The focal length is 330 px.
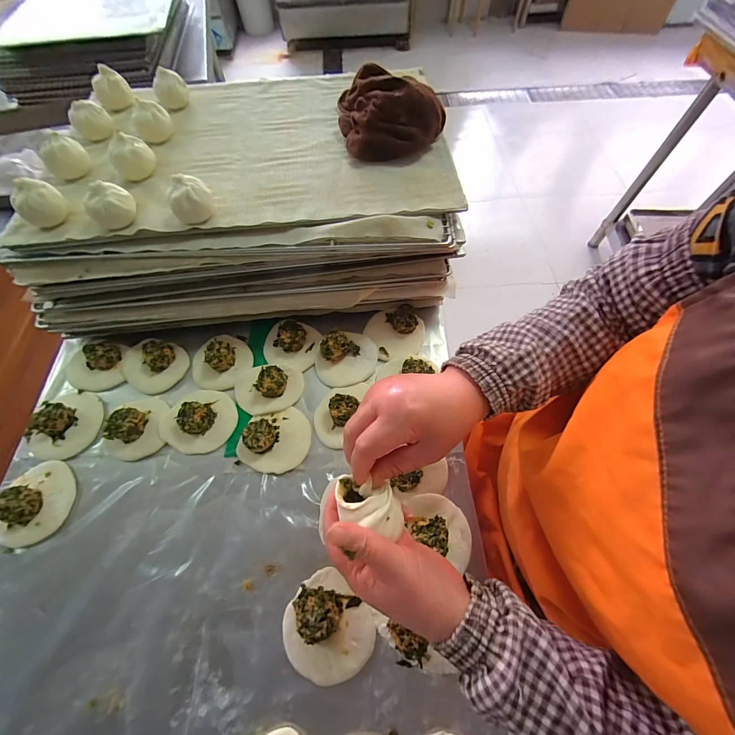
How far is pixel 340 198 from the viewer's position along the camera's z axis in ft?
1.410

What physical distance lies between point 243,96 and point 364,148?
0.296 metres

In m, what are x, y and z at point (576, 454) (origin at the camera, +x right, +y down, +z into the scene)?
(0.155, 0.064, 0.241)

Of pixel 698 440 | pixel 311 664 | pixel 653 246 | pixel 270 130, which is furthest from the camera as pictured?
pixel 270 130

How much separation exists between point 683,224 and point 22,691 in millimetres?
733

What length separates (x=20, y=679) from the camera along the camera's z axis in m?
0.336

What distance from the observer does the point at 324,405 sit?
455mm

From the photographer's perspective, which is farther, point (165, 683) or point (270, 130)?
point (270, 130)

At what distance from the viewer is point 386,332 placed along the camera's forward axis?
502 millimetres

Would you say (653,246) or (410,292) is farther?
(410,292)

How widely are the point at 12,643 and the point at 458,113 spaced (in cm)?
303.1

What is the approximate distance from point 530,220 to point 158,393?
206.1cm

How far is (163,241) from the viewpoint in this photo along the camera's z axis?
416mm

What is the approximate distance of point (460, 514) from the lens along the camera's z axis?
384mm

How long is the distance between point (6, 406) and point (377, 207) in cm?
102.2

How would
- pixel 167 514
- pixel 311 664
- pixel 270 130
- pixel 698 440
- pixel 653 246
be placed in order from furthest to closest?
pixel 270 130
pixel 167 514
pixel 311 664
pixel 653 246
pixel 698 440

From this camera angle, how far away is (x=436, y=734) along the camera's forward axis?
30.1 cm

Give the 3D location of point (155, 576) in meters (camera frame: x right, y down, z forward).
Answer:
(-0.241, 0.239, 0.373)

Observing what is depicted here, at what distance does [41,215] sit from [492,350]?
55.6 centimetres

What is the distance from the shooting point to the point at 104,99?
1.759 ft

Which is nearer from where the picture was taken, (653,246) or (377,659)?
(653,246)

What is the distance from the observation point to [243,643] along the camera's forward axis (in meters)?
0.344

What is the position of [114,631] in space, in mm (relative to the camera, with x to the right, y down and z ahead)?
(-272, 283, 351)
